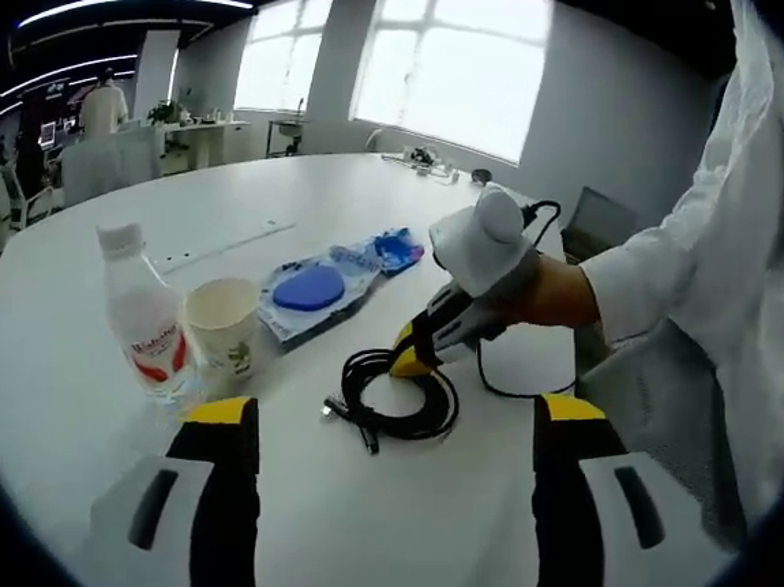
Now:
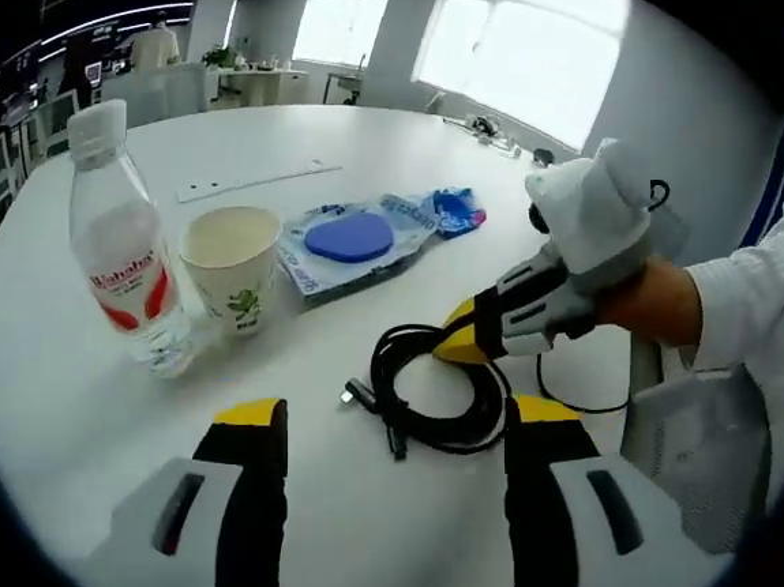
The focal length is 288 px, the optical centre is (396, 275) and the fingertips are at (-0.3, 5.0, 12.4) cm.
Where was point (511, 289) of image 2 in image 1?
[438, 310]
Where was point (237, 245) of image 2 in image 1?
[231, 309]
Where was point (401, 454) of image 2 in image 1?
[375, 448]
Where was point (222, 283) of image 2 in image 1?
[224, 340]
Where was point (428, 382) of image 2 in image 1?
[389, 392]
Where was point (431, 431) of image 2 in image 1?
[396, 426]
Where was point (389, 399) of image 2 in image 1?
[357, 407]
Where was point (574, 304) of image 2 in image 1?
[481, 317]
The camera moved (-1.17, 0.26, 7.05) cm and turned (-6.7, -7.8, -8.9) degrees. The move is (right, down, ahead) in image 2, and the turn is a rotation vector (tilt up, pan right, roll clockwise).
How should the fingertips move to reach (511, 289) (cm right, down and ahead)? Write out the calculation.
Match in image 1: (438, 310)
Lens distortion: too large to triangulate
Depth ≈ 20.9 cm
Right of the camera ≈ 8.9 cm
Down from the camera ≈ 1.1 cm
Offset = (right, down, depth) - fingertips = (8.9, 1.1, 20.9) - (-0.3, 5.0, 12.4) = (9.2, -3.9, 8.5) cm
Would closing now pinch that exact spot? no
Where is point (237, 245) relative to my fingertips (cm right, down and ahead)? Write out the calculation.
Match in image 1: (231, 309)
Lens distortion: too large to triangulate
Depth ≈ 18.3 cm
Right of the camera ≈ -11.4 cm
Down from the camera ≈ -2.1 cm
Offset = (right, down, depth) - fingertips = (-11.4, -2.1, 18.3) - (-0.3, 5.0, 12.4) = (-11.1, -7.1, 5.9) cm
Would closing now pinch that exact spot? no
